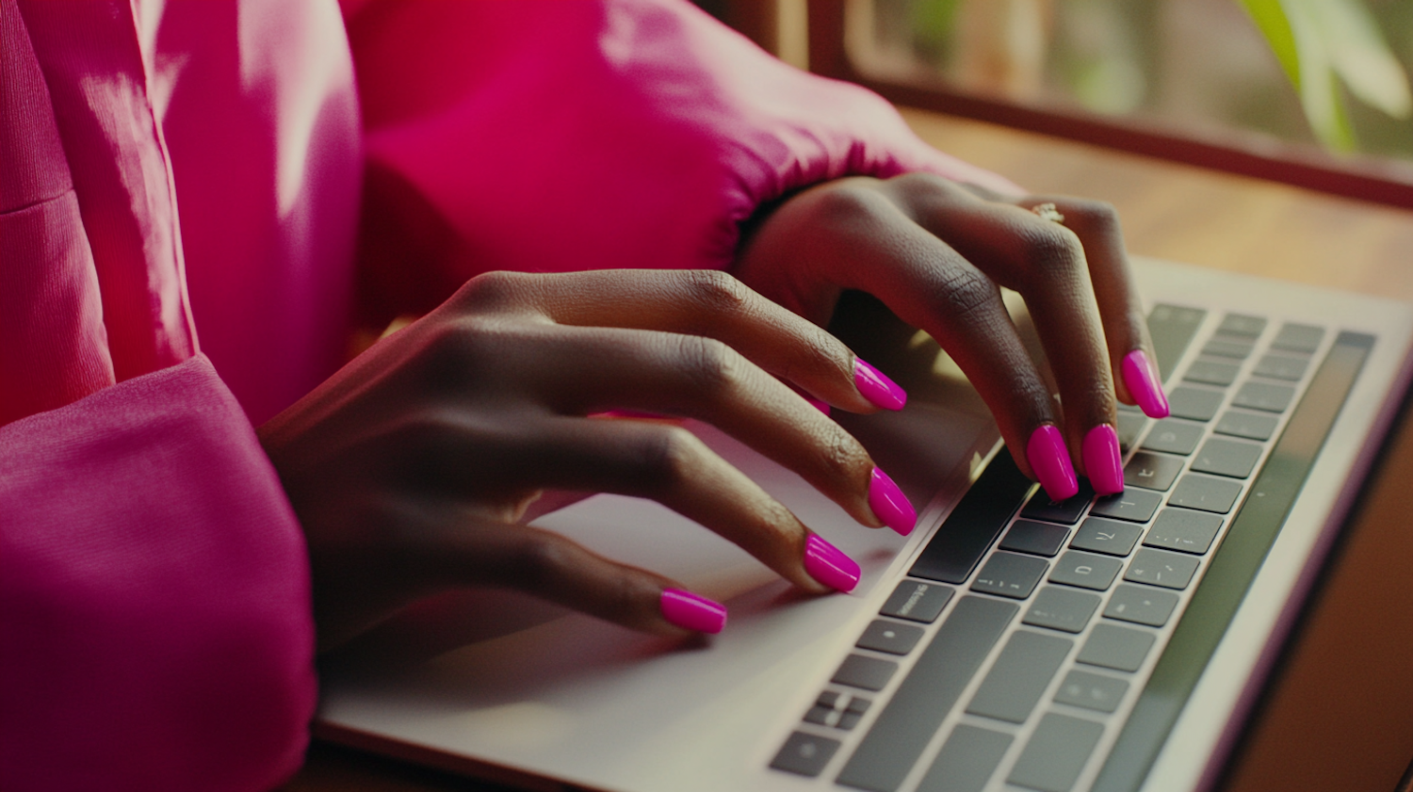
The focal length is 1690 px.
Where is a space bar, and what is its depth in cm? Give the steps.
Pixel: (927, 695)
Edges: (859, 788), (995, 600)
Size in pixels = √((995 − 859)² + (788 − 600)²) = 232 px
Actual size ≈ 5.5 cm
Depth = focal length × actual size ÷ size in pixels = 1690 × 5.5 ÷ 232 = 40.1 cm
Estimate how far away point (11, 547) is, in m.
0.381
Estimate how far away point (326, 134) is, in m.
0.571
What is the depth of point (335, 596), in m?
0.420
